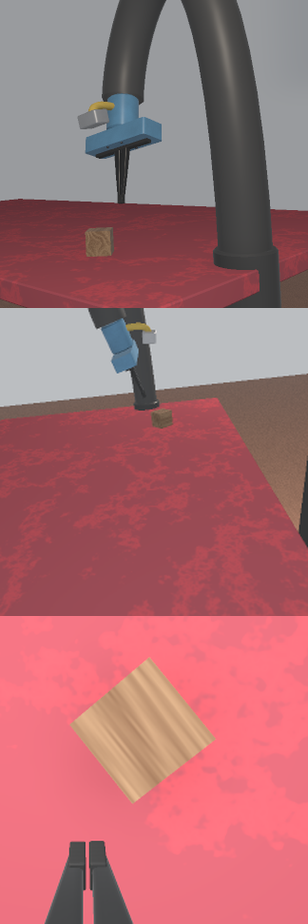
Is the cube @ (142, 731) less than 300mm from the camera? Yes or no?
yes
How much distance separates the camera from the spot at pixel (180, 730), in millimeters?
167
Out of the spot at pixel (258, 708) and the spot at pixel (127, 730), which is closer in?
spot at pixel (127, 730)
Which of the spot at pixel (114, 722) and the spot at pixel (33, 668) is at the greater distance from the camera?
spot at pixel (33, 668)
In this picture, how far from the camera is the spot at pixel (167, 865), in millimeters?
209
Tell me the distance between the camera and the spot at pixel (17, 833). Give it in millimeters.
209
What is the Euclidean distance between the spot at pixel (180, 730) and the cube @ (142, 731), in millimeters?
14
